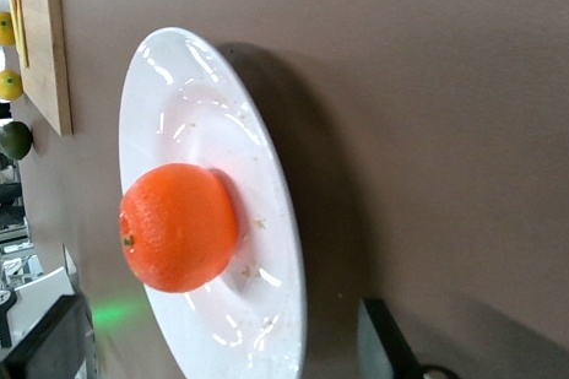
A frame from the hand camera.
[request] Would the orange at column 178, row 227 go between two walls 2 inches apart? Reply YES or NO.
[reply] NO
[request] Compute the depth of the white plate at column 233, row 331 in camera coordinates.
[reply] I'd say 28.7 centimetres.
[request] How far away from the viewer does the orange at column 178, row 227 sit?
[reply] 25.3 centimetres, roughly.
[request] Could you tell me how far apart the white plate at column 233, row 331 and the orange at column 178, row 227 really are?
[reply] The distance is about 8.3 centimetres.
